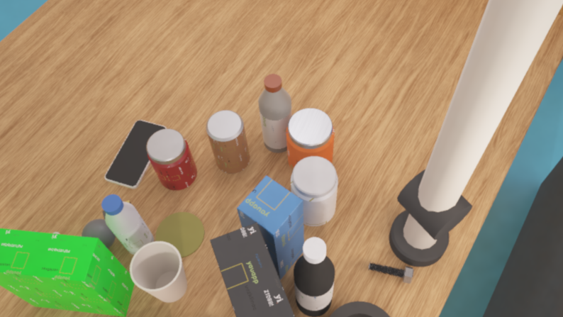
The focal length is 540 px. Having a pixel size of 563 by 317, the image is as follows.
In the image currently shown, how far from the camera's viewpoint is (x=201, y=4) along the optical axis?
1.254 m

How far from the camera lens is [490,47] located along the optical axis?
48.5cm

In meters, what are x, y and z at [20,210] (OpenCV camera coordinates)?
(-0.486, 0.098, 0.999)

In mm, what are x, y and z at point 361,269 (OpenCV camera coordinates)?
(136, 190, 911)

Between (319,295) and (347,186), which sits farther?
(347,186)

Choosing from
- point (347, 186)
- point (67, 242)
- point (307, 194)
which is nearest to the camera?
point (67, 242)

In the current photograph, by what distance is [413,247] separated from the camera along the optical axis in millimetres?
890

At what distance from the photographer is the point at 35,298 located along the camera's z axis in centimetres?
85.4

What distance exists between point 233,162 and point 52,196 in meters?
0.353

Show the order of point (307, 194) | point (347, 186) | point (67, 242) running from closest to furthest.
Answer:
point (67, 242)
point (307, 194)
point (347, 186)

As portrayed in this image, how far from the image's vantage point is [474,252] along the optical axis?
1587 mm

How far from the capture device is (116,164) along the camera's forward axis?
40.58 inches

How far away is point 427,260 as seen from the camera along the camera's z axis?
2.889 feet

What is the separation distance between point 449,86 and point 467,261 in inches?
26.99

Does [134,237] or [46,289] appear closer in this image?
[46,289]

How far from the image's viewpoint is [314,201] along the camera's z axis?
863mm

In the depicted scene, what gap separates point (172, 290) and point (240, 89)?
45.9cm

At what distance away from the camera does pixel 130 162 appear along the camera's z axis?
1.033m

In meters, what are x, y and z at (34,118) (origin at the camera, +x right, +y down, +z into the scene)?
(-0.509, -0.082, 1.107)

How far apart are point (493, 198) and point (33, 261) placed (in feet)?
2.505

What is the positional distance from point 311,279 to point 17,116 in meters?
0.742

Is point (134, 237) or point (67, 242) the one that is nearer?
point (67, 242)

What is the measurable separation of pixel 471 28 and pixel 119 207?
83.9 cm
